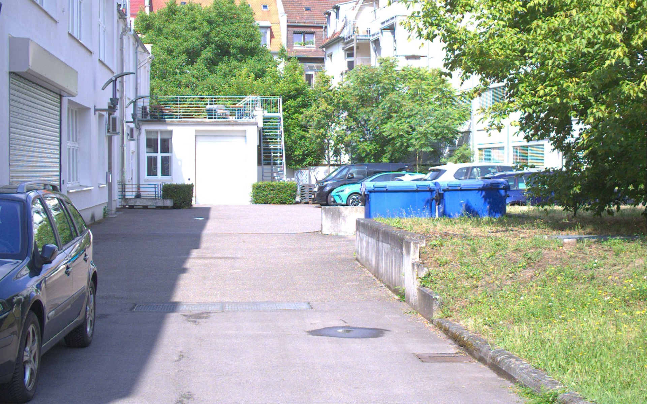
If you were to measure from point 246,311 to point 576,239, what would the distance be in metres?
4.41

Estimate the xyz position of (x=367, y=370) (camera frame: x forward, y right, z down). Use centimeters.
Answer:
(961, 38, 143)

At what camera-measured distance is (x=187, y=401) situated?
8.15 metres

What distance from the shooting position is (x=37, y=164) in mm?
21011

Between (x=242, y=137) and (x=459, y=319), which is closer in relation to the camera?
(x=459, y=319)

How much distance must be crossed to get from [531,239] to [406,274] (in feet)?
5.83

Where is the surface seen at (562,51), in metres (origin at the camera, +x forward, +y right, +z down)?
(14.19, 2.96, -1.79)

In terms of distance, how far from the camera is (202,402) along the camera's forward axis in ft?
26.7

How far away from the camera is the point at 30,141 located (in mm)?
20021

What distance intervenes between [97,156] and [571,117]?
19.7 metres

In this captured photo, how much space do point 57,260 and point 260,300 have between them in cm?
618

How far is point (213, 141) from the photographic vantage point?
56.5m

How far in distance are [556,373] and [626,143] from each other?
565cm

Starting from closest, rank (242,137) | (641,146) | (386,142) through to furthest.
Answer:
1. (641,146)
2. (242,137)
3. (386,142)

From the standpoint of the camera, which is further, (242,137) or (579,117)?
(242,137)

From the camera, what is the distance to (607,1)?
12.5 m

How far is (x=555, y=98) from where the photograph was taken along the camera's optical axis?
14017 millimetres

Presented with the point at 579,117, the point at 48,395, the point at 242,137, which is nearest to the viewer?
the point at 48,395

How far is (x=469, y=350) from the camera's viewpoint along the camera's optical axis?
1080cm

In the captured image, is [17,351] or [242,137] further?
[242,137]

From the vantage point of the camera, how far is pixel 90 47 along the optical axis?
2829 cm

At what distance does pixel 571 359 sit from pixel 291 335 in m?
3.59

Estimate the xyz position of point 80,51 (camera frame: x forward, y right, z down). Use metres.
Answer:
(26.71, -5.58, -3.37)
